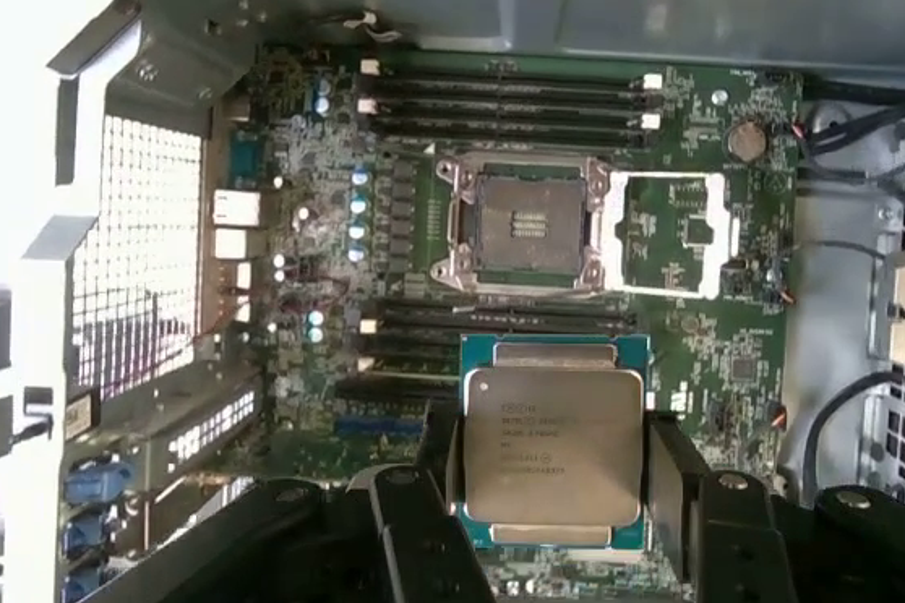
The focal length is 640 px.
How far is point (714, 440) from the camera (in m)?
0.353
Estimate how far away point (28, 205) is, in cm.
21.6
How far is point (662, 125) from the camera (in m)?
0.347
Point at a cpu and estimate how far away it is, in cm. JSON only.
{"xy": [549, 446], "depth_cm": 15.3}
